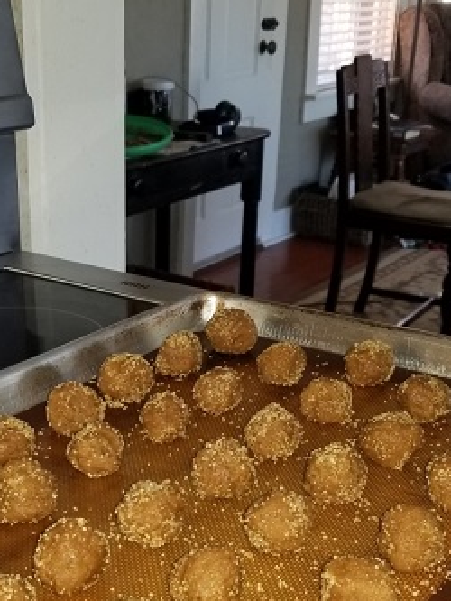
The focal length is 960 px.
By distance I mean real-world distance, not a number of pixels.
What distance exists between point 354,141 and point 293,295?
80 centimetres

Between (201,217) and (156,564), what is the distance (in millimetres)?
3447

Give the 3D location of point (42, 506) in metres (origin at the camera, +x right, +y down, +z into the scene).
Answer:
(-0.19, 0.21, 0.96)

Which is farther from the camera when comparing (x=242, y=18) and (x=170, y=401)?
(x=242, y=18)

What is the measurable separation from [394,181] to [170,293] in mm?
2995

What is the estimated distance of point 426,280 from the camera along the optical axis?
4418 mm

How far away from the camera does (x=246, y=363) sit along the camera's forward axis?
1.34 metres

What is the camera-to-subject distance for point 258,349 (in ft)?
4.51

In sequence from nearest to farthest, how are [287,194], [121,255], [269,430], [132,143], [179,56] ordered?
[269,430] → [121,255] → [132,143] → [179,56] → [287,194]

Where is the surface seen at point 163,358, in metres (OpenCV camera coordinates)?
(-0.08, 0.08, 1.29)

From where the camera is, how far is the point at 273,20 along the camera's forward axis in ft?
14.7

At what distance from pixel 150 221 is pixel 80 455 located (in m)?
2.87

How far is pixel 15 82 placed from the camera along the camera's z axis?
1.51m

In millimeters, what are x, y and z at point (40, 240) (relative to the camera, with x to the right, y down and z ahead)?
(-315, -101, 1625)

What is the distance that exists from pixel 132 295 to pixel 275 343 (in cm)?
23

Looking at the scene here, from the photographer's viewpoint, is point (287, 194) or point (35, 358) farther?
point (287, 194)

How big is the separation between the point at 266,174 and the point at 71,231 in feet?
10.2

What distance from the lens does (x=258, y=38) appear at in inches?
176

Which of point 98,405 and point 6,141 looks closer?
point 98,405

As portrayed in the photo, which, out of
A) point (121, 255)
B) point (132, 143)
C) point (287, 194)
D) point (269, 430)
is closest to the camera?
point (269, 430)

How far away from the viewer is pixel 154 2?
3.69 m

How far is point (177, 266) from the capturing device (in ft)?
13.2

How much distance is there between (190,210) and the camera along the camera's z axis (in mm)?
4066
